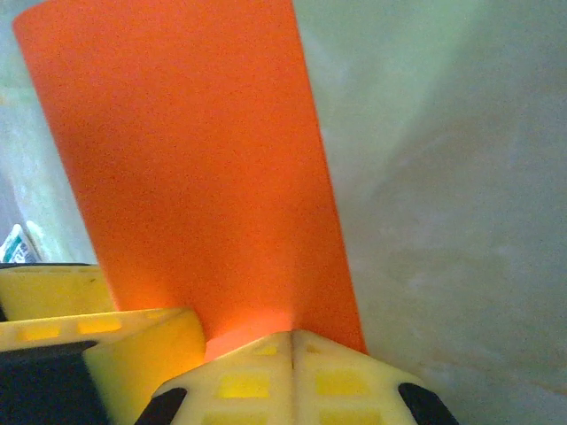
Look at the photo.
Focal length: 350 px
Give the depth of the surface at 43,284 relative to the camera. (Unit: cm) about 13.5 cm
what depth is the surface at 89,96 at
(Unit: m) about 0.101 m
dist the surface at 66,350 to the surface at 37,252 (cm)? about 30.6 cm
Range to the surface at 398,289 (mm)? about 67 mm
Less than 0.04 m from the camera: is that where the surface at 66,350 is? no
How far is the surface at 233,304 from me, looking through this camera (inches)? about 3.9 in
